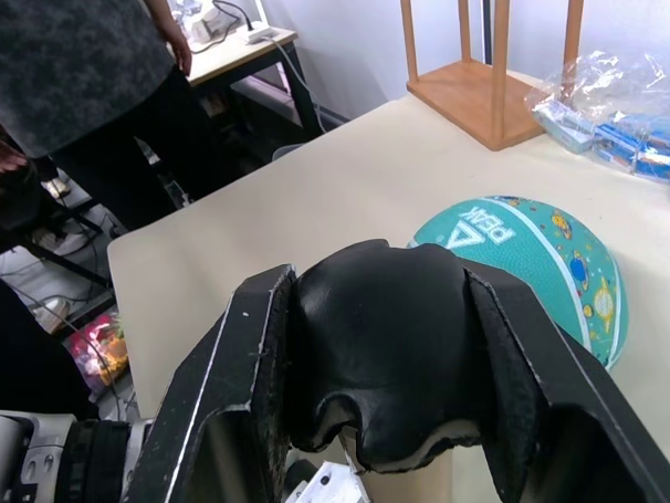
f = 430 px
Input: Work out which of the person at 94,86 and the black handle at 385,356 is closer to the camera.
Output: the black handle
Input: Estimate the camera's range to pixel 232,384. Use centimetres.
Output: approximately 6.0 centimetres
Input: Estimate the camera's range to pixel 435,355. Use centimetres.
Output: approximately 6.9 centimetres
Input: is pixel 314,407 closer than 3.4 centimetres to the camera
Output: no
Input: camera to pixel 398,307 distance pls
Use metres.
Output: approximately 0.074 metres
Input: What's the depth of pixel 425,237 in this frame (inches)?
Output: approximately 13.2 inches
